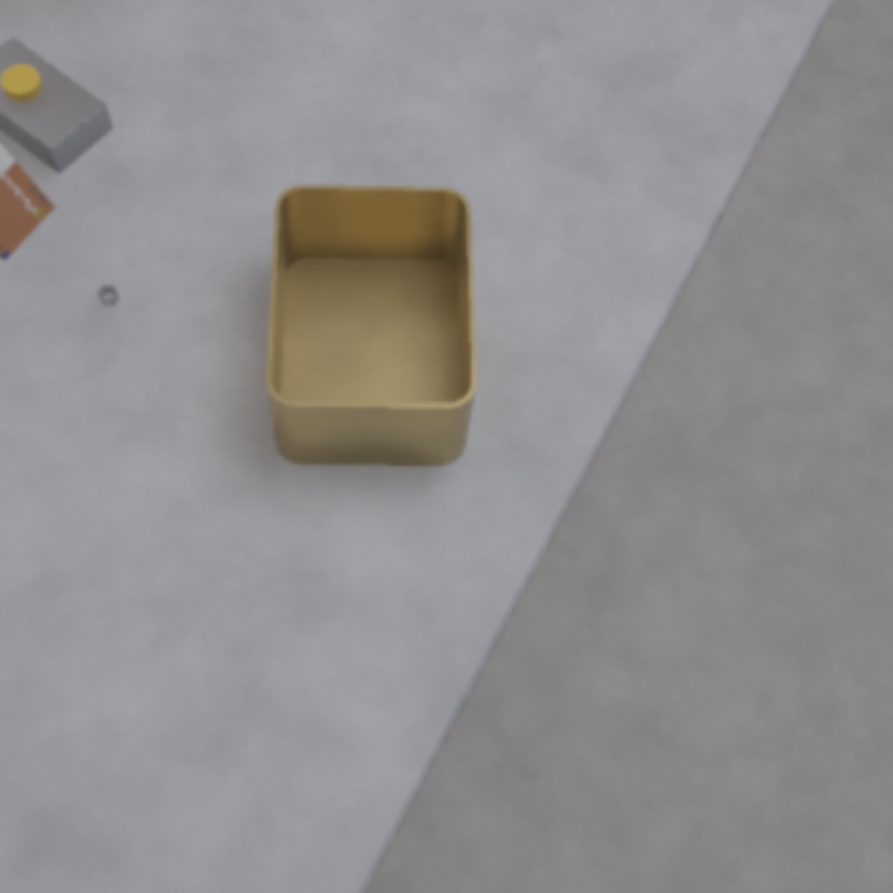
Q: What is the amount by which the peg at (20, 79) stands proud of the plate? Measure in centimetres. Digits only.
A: 0.6
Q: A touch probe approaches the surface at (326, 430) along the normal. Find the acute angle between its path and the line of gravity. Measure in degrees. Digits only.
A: 90
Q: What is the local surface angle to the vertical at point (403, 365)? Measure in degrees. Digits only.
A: 90
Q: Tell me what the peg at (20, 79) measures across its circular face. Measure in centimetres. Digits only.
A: 2.0
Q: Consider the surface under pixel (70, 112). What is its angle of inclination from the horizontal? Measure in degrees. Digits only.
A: 1
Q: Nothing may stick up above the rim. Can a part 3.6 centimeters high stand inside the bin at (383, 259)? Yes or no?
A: yes
